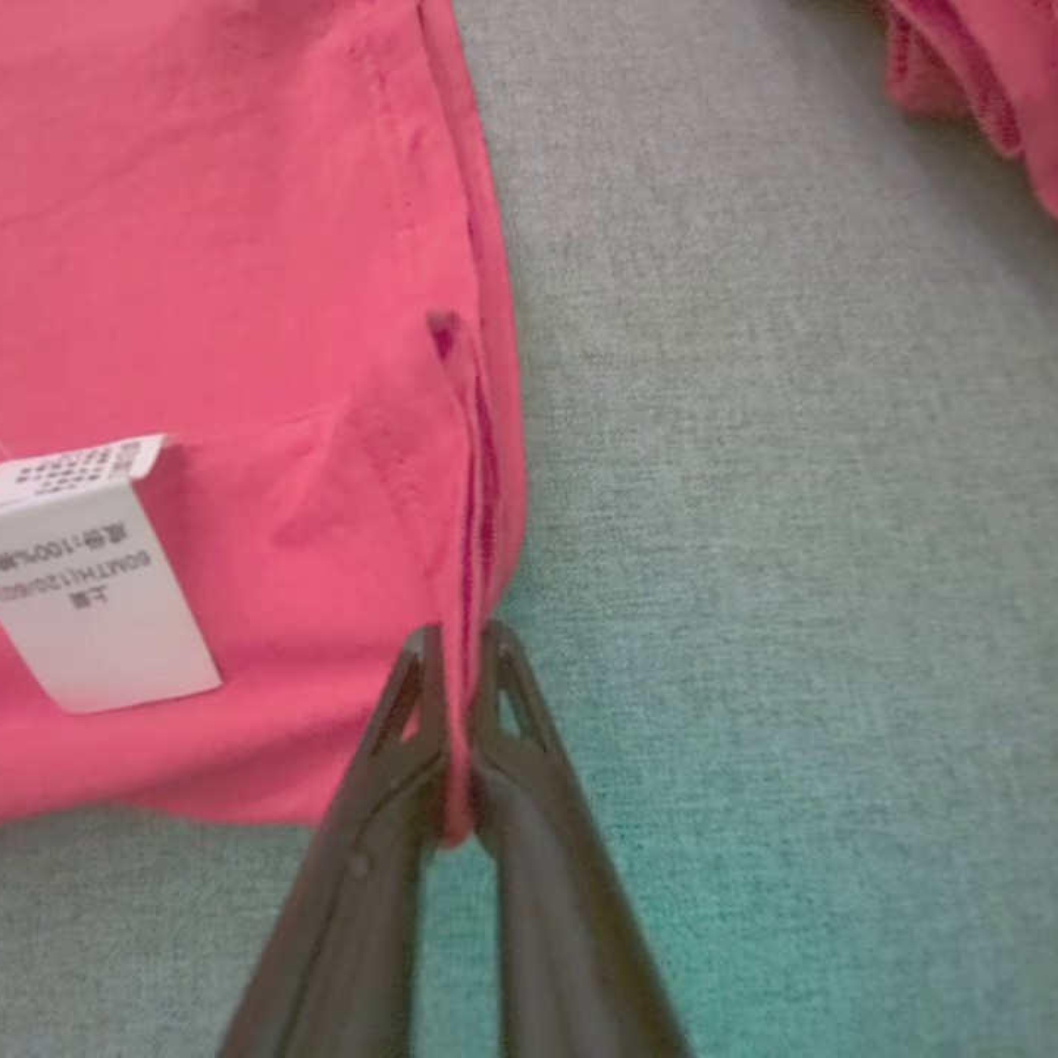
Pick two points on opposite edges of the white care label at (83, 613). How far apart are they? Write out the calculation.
Real size ~ 4.0 cm
Edges: (48, 455), (105, 710)
Size in pixels = sqrt((105 - 48)**2 + (710 - 455)**2) = 261 px
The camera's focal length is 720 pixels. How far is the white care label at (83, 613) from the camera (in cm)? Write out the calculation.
Depth = focal length * real size / size in pixels = 720 * 4.0 / 261 = 11.0 cm
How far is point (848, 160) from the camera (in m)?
0.160
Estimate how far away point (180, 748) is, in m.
0.108
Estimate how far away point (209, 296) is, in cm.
14.5
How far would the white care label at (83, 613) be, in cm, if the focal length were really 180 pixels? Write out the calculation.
Depth = focal length * real size / size in pixels = 180 * 4.0 / 261 = 2.8 cm
